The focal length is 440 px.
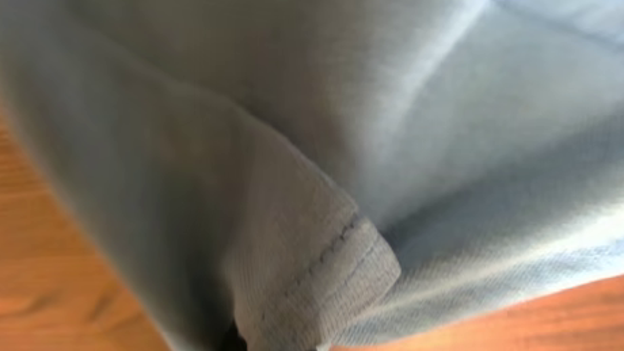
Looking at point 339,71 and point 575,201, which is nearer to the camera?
point 339,71

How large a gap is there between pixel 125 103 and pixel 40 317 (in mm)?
152

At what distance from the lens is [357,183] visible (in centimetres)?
15.3

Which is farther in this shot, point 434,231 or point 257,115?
point 434,231

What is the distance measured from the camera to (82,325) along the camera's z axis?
221mm

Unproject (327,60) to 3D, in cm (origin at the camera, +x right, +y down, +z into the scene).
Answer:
(0.4, -3.3, 13.0)

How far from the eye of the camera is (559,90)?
137 millimetres

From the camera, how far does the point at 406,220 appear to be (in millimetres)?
163

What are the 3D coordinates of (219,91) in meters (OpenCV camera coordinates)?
(-0.030, -0.027, 0.139)

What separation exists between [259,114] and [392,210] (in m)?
0.059

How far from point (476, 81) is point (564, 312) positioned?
0.118m

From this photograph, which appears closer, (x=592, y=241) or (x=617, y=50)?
(x=617, y=50)

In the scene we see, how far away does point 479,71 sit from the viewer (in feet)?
0.440

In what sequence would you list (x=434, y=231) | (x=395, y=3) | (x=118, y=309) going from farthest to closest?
(x=118, y=309) > (x=434, y=231) > (x=395, y=3)

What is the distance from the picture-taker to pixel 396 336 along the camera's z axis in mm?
204

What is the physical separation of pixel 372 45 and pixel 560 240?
0.330 ft

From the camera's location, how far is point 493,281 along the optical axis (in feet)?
0.588

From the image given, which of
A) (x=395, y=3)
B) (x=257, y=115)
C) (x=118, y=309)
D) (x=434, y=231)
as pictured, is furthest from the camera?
(x=118, y=309)

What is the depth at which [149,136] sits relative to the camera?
147 mm

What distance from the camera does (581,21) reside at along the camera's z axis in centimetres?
12.5

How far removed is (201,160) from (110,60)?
0.141ft

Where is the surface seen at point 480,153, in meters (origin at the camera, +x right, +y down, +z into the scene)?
(0.055, -0.007, 0.149)
